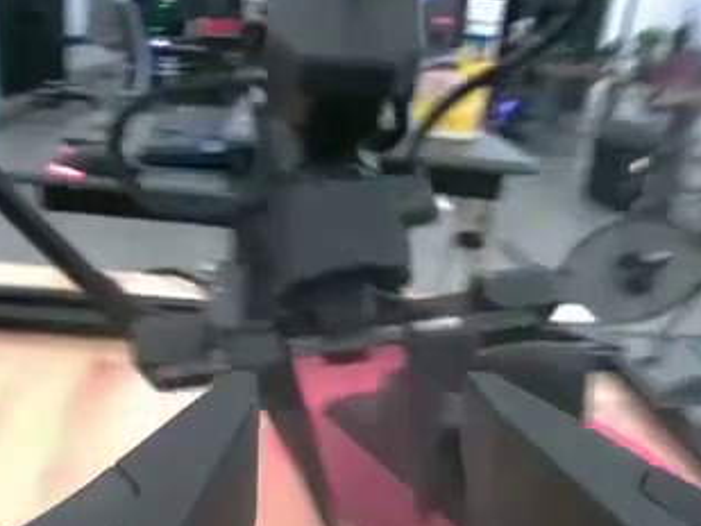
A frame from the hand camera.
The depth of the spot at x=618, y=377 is 30.6 inches.
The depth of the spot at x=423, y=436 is 12.1 inches.
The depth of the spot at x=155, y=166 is 43.9 inches.
